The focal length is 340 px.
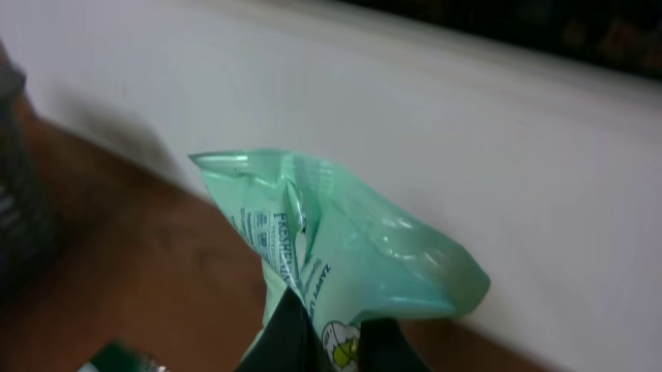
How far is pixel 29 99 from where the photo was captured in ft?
2.540

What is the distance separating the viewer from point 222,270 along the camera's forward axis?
53.7 cm

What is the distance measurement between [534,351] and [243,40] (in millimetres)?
595

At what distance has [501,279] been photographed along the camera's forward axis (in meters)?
0.443

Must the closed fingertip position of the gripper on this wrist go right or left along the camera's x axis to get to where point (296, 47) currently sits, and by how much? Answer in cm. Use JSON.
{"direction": "left", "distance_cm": 3.8}

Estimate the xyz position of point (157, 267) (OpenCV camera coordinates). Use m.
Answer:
(-0.268, 0.130, 0.527)

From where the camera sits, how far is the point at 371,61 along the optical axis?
14.51 inches

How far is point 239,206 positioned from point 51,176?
2.492 ft

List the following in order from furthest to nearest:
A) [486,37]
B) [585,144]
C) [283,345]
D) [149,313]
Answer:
[149,313], [486,37], [585,144], [283,345]

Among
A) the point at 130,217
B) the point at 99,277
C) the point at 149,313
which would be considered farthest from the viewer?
the point at 130,217

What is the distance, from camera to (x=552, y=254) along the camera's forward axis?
39.1 centimetres

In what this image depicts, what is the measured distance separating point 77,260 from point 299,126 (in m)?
0.408

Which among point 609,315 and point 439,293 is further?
point 609,315

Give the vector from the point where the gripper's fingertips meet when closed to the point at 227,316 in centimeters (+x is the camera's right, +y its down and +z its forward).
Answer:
(-14.5, 15.5, 38.5)

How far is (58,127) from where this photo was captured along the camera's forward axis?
0.768m

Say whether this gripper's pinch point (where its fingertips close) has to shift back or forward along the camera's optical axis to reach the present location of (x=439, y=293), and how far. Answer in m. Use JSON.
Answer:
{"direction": "back", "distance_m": 0.018}

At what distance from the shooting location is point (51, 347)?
1.384ft

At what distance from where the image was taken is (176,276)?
51.9cm

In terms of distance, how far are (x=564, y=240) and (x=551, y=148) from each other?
0.383 ft

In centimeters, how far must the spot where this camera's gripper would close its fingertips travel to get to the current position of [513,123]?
32.1

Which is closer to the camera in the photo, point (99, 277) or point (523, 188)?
point (523, 188)

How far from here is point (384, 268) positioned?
7.9 centimetres

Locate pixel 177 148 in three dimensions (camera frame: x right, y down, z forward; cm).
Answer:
(-27.5, -6.6, 61.2)

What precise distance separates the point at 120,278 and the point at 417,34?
1.744ft

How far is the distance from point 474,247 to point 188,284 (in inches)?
16.39

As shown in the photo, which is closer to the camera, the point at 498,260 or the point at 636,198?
the point at 636,198

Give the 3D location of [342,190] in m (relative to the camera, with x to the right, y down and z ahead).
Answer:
(0.004, 0.002, 0.088)
